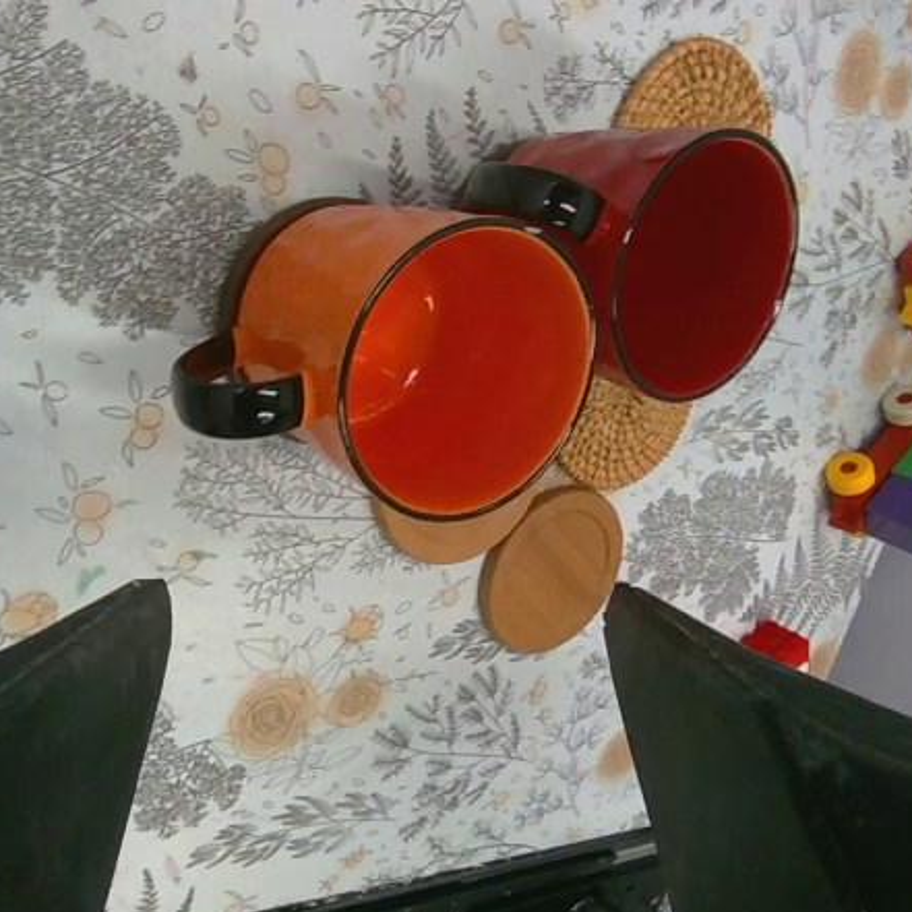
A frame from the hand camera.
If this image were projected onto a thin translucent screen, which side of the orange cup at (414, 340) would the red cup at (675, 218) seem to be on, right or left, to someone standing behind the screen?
left

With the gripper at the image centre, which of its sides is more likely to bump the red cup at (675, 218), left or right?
right

